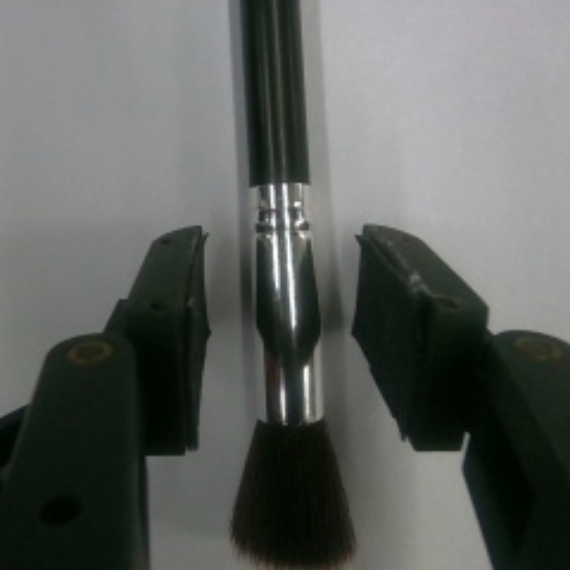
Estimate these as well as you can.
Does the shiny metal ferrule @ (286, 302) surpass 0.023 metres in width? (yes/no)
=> no
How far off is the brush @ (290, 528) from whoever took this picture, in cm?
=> 8.8 centimetres, roughly.
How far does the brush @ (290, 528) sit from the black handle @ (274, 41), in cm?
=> Estimated: 8.9 centimetres.
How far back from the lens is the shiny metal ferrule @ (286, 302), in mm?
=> It's 90 millimetres away.
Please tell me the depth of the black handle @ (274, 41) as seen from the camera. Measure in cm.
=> The black handle @ (274, 41) sits about 9.9 centimetres away.
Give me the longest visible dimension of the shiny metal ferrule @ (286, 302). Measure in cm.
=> 4.3 centimetres end to end.
